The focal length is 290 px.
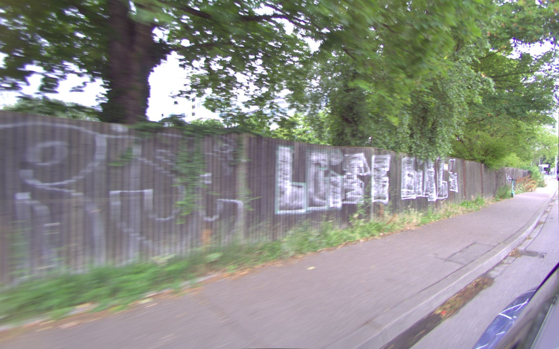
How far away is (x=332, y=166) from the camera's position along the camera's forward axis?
6.44m

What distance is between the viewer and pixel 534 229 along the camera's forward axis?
771 cm

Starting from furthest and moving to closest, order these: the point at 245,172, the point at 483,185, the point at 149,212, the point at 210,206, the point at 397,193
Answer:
1. the point at 483,185
2. the point at 397,193
3. the point at 245,172
4. the point at 210,206
5. the point at 149,212

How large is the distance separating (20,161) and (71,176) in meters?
0.49

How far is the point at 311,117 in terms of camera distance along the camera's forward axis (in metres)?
8.85

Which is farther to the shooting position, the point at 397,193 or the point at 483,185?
the point at 483,185

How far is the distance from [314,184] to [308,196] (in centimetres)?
29

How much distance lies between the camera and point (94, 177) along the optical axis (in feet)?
11.7

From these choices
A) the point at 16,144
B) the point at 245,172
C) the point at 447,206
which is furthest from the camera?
the point at 447,206

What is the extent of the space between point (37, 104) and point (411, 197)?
9.21 meters

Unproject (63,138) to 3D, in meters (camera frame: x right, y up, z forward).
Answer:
(-2.50, 0.37, 3.41)

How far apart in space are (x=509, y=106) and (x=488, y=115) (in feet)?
7.18

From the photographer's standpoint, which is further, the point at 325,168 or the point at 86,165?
the point at 325,168

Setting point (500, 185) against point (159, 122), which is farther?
point (500, 185)

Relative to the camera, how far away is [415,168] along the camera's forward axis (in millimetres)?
9000

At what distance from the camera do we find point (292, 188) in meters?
5.69

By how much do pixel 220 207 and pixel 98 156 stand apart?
185 cm

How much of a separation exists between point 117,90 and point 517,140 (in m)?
17.3

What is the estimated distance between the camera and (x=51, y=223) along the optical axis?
3.28 m

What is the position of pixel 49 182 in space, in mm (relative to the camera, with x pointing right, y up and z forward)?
(-2591, -120, 3309)

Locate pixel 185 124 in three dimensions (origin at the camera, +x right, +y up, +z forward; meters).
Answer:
(-1.33, 0.66, 4.23)

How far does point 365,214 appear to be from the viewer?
23.4 feet

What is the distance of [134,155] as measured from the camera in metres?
3.85
